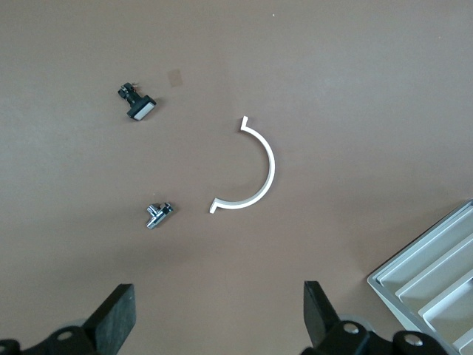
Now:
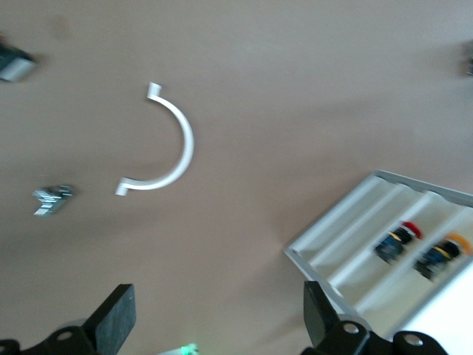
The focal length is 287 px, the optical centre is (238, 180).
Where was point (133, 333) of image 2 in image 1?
[214, 348]
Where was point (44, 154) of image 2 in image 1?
[155, 176]
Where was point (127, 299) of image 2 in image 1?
on the gripper
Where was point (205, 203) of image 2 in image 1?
[285, 225]
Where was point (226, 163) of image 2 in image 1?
[306, 188]
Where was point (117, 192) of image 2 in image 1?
[209, 210]
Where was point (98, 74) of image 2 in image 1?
[200, 111]
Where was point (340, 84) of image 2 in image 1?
[423, 110]
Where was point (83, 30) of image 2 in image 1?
[192, 78]
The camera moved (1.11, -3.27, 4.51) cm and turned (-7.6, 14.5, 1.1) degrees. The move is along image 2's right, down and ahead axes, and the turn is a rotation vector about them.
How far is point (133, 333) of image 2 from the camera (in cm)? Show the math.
Same point in image 1: (214, 348)
Lens distortion: small
Corrected for the turn = (214, 348) rotated by (7.6, -14.5, -1.1) degrees = (145, 308)
Disparity in y = 308 - 333 = -25 px
Pixels from centre = 308 - 180 = 128 px
Depth = (focal length × move down - pixels from centre × move ahead) / disparity = (287 × (-3.27) - 128 × 4.51) / (-25) = (-938.49 - 577.28) / (-25) = -1515.77 / (-25) = 60.6 cm
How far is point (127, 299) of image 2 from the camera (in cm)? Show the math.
Same point in image 1: it moves with the camera, so can't triangulate
Depth ≈ 14.1 cm
